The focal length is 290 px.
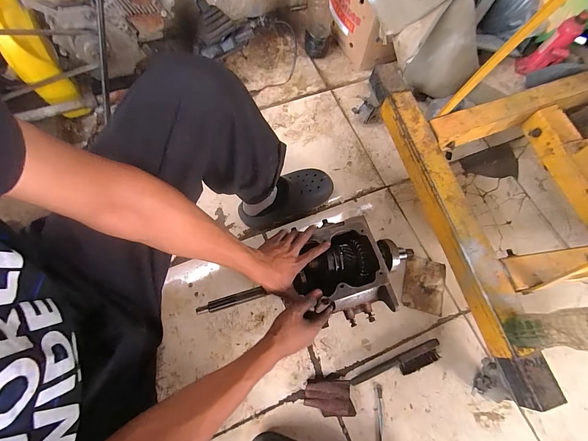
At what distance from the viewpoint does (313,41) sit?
3.279 ft

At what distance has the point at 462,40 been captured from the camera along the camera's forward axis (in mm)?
866

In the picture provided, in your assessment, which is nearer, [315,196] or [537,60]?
[315,196]

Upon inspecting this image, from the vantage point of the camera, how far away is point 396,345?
730 mm

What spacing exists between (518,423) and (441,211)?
529 millimetres

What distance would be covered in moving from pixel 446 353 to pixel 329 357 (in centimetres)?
29.8

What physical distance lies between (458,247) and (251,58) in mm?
905

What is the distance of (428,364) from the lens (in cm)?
72.1

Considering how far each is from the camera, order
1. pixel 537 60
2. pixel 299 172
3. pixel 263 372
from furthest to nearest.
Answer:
pixel 537 60
pixel 299 172
pixel 263 372

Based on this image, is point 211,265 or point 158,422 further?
point 211,265

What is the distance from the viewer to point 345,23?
38.10 inches

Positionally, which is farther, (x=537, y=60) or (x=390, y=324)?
(x=537, y=60)

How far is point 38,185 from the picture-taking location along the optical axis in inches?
8.91

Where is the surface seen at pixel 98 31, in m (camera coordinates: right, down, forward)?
(-0.472, -0.458, 0.708)

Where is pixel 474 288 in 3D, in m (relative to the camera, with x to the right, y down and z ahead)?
(0.403, 0.152, 0.653)

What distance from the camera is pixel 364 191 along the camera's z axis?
88.9 cm

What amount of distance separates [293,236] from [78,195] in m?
0.36

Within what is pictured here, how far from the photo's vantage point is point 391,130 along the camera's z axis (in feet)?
2.74

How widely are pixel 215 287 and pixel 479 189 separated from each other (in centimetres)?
84.4

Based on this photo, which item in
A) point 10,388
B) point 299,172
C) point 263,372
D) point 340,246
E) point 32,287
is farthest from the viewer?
point 299,172

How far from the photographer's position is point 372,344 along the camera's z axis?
2.399ft

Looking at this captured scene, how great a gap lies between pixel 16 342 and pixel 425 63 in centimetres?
111.4

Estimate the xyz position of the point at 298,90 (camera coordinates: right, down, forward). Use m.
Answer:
(0.017, -0.447, 1.006)
